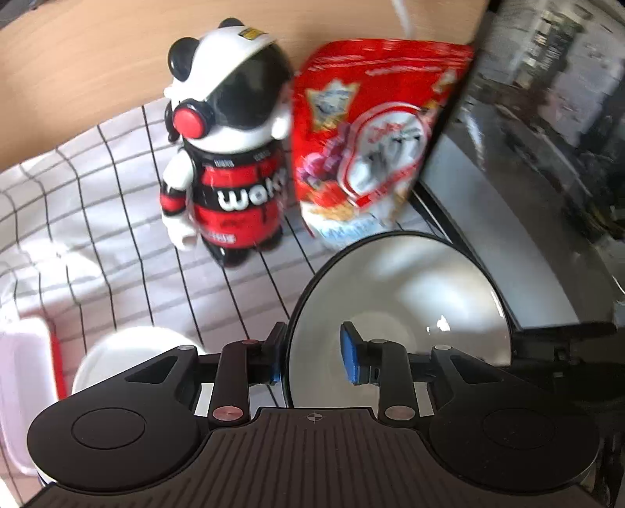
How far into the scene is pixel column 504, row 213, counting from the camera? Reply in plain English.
The z-distance from the camera to pixel column 504, row 213 is 27.9 cm.

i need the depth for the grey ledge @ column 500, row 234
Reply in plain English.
From the viewpoint of this photo, the grey ledge @ column 500, row 234 is 29.1 cm away.

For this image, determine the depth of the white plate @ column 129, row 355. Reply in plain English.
The depth of the white plate @ column 129, row 355 is 20.2 cm.

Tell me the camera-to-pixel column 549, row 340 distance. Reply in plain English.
The camera sees pixel column 549, row 340 at a depth of 14.6 cm.

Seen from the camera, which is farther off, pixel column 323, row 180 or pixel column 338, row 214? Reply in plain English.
Of pixel column 323, row 180 and pixel column 338, row 214, the camera is farther from pixel column 338, row 214.

